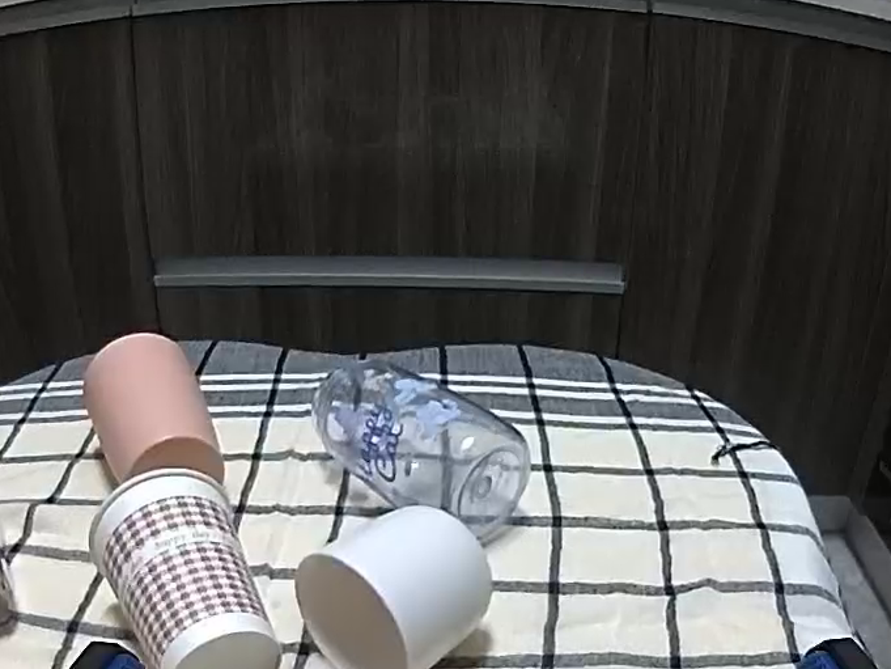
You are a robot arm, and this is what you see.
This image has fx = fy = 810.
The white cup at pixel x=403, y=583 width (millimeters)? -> 85
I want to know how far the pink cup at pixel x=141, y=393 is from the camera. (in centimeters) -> 43.2
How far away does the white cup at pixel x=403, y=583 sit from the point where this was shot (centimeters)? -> 31.1
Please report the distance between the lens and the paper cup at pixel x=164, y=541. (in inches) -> 12.7
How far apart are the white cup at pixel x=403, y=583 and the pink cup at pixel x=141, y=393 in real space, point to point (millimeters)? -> 217
